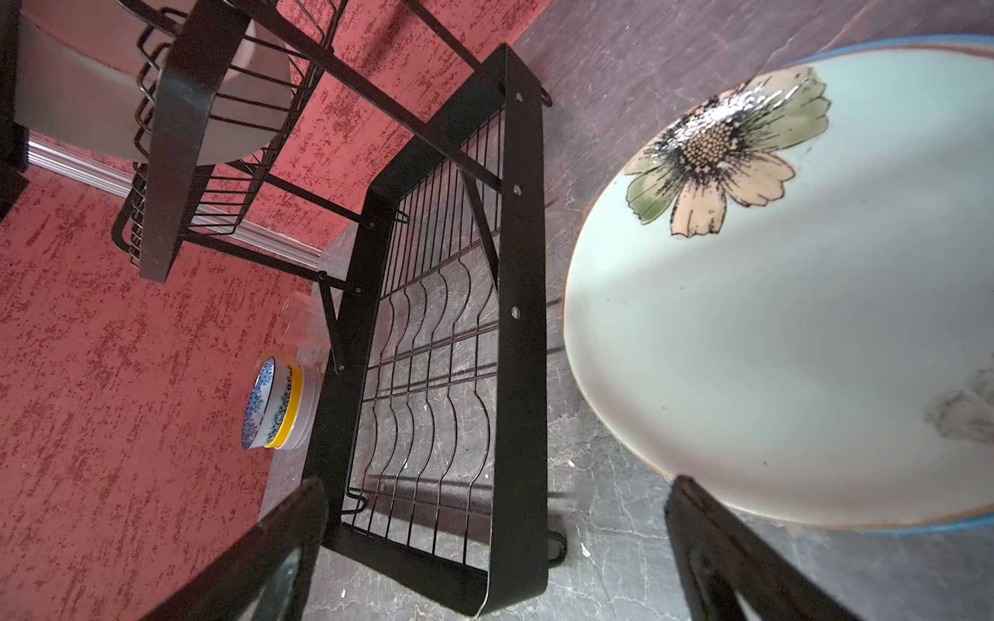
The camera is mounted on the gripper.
To grasp the plate at <778, 315>, the jaws have to slide right.
Straight-line range from the fingertips to the black dish rack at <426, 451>: 273 mm.
In the gripper's forward direction, the gap from the tips to the plate at <778, 315> measures 81 mm.
